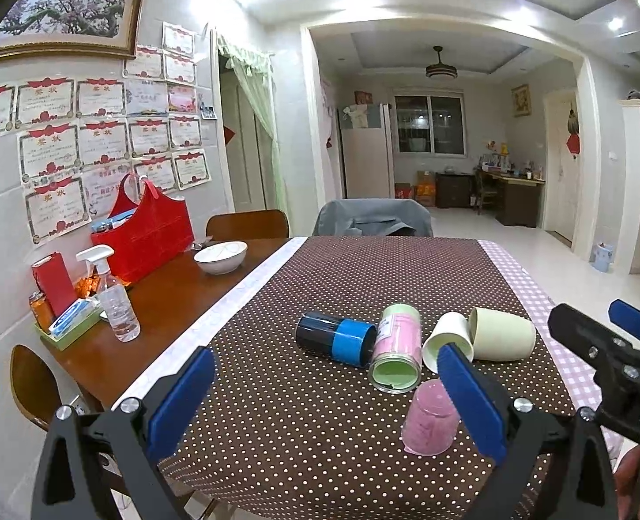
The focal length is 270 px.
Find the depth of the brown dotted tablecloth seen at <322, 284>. 630 mm
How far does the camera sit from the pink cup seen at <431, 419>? 210 mm
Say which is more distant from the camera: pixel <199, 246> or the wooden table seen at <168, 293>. pixel <199, 246>
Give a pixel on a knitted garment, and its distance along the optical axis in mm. There isn't a knitted garment in this view.
